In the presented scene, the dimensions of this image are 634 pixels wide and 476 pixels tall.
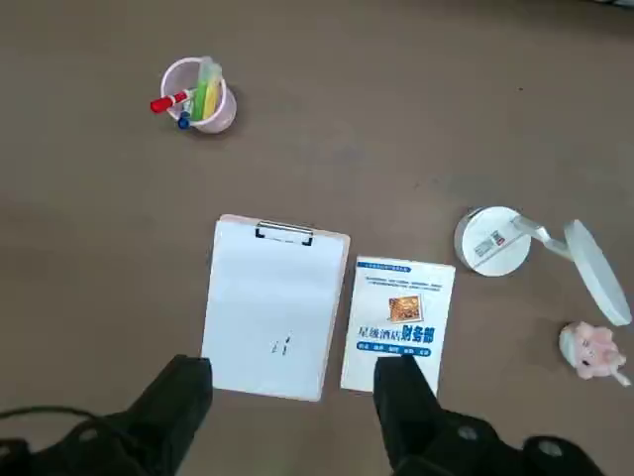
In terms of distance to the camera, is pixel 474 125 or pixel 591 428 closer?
pixel 474 125

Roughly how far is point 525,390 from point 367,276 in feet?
1.236

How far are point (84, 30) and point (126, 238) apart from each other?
1.096 ft

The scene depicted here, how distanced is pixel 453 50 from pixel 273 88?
0.300 metres

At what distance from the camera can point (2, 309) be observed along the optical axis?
654 millimetres

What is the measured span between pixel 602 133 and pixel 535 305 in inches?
12.50

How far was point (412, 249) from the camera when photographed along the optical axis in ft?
2.179

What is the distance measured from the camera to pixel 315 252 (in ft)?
2.134

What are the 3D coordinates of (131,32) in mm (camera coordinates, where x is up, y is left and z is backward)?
(333, 299, -602)

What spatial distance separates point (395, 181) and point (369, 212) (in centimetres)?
6.7

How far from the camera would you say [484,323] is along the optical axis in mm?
687

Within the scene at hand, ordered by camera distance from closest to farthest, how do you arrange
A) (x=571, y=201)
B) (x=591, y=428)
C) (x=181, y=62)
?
(x=181, y=62) < (x=571, y=201) < (x=591, y=428)

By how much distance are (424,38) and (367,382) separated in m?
0.591

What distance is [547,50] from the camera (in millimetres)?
627

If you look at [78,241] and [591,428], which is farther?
[591,428]

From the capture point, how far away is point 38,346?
665 millimetres

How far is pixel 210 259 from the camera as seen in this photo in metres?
0.655

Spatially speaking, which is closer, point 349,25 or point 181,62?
point 181,62

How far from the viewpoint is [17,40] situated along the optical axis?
0.598 m

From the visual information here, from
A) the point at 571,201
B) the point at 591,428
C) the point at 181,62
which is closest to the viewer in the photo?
the point at 181,62

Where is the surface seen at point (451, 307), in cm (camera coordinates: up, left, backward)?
(-11.7, -23.3, -68.1)

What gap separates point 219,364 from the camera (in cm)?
67.6

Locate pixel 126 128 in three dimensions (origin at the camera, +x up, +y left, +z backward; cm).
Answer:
(18.6, 31.6, -62.1)
